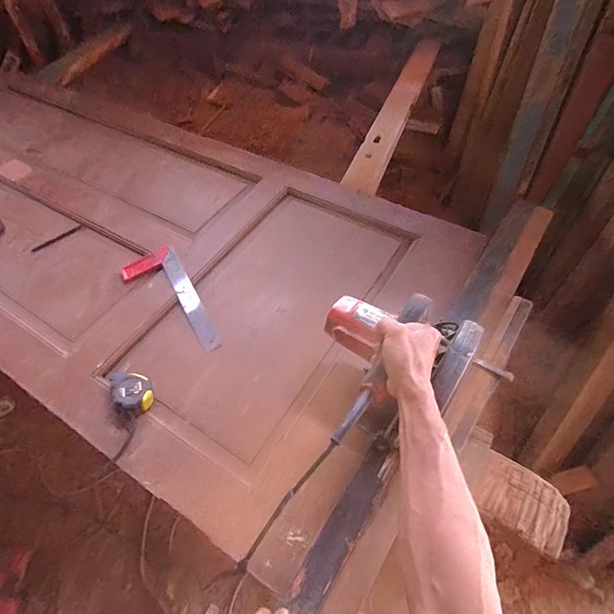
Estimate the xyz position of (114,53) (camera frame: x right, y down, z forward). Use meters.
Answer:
(-0.860, -1.132, 1.722)

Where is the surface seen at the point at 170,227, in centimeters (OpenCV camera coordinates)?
(-33.2, -19.3, 93.6)

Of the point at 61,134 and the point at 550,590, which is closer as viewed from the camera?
the point at 550,590

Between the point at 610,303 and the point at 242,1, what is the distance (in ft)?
6.060

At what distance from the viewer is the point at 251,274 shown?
85.6 centimetres

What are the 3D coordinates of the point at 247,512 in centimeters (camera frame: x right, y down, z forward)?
(-8.9, 30.4, 57.0)

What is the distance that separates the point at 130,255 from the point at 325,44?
4.472 feet

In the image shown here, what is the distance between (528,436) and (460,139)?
1.057 m

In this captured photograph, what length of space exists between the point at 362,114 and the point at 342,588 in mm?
1510

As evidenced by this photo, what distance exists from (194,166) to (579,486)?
142.8 cm

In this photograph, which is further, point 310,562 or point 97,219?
point 97,219

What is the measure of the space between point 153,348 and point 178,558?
85.3cm

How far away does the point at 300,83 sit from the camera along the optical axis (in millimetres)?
1638

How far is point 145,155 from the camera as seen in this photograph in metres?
1.155

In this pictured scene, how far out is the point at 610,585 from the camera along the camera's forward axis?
1087 millimetres

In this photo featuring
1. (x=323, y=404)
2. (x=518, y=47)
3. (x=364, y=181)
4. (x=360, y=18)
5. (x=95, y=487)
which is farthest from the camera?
(x=360, y=18)

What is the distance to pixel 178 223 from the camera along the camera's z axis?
3.106 feet

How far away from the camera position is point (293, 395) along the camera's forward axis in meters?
0.685

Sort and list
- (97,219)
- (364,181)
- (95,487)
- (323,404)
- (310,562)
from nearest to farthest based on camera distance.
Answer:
(310,562)
(323,404)
(97,219)
(364,181)
(95,487)

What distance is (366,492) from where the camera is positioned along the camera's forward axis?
1.840ft

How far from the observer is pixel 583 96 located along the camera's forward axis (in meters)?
1.115

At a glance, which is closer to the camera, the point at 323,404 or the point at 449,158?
the point at 323,404

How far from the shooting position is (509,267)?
2.617ft
